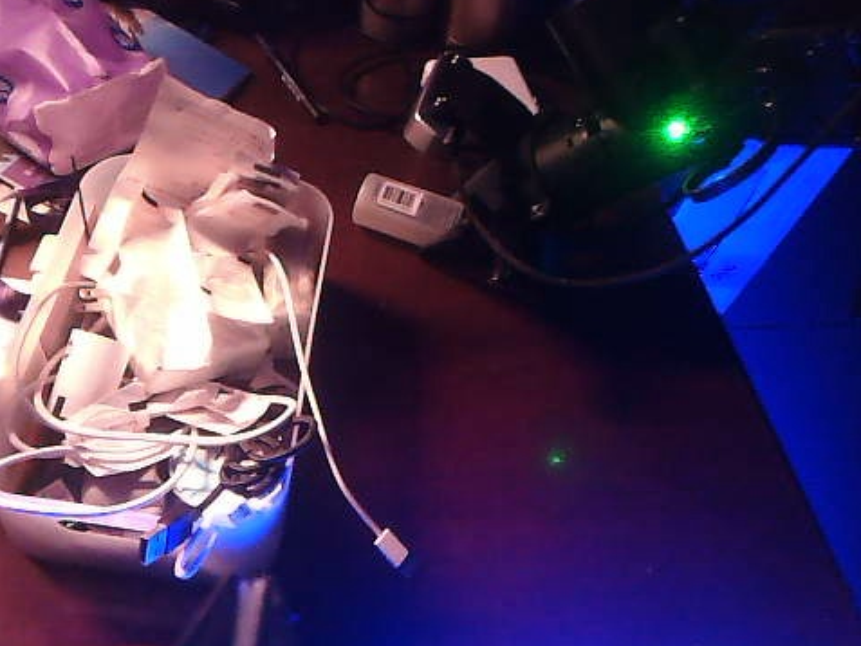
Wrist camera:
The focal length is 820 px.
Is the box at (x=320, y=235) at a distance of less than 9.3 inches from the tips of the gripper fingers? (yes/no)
No.
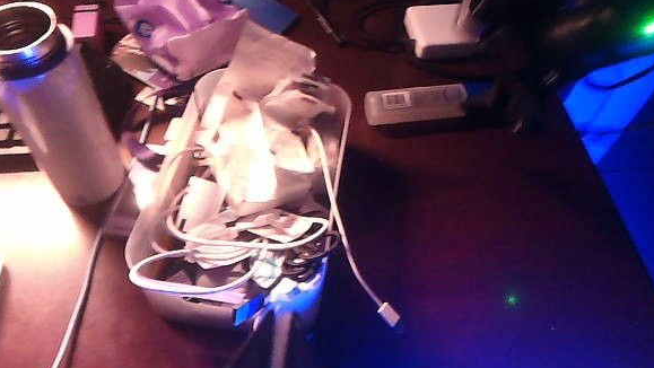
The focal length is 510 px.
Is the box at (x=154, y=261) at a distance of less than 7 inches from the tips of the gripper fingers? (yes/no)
No.
